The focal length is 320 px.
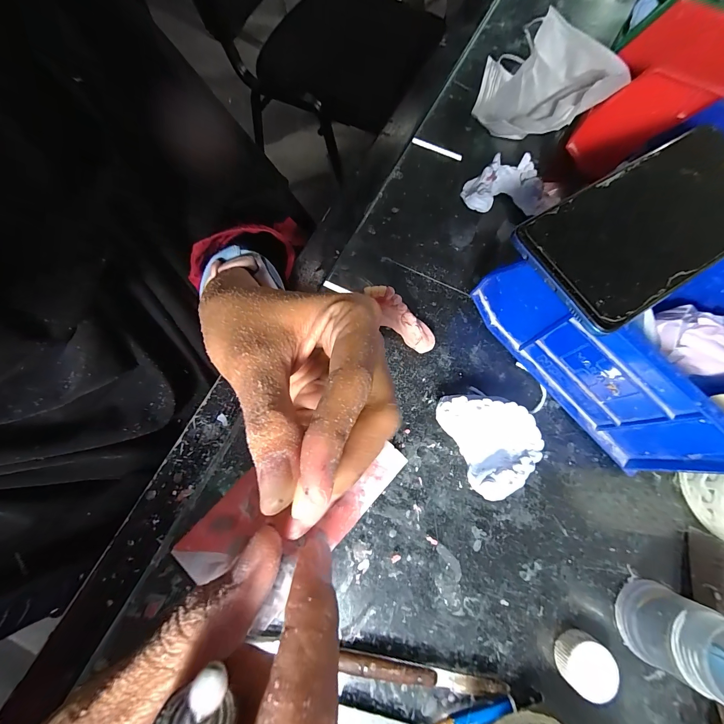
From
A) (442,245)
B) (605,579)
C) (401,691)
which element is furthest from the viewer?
(442,245)

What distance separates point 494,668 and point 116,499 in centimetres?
31.5

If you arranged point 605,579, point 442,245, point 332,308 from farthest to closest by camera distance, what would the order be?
point 442,245
point 605,579
point 332,308

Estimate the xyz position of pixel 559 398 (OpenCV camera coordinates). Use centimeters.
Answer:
(14.9, 2.7, 24.2)

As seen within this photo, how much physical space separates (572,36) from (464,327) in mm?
298

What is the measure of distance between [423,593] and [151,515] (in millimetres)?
185

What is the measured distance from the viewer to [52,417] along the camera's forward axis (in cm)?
18.7

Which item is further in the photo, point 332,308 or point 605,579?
point 605,579

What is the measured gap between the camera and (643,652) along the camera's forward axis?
190 mm

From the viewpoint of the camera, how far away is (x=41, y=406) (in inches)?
6.35

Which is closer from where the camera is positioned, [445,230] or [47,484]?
[47,484]

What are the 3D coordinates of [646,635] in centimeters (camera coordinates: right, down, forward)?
(16.3, 15.7, 18.4)

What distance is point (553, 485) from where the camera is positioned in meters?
0.23

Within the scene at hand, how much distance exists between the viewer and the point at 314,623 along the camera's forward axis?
0.252 ft

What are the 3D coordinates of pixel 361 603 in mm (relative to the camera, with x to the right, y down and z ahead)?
(0, 151, 202)

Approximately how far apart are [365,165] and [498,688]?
1.07m

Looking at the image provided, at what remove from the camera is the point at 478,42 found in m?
0.37

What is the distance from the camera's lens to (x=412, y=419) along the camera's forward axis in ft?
0.78

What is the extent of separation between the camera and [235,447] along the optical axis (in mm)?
228

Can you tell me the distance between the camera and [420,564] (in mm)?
210

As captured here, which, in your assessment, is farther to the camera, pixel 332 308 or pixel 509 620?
pixel 509 620

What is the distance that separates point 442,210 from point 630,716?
0.37 meters

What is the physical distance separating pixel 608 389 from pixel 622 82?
0.24 metres
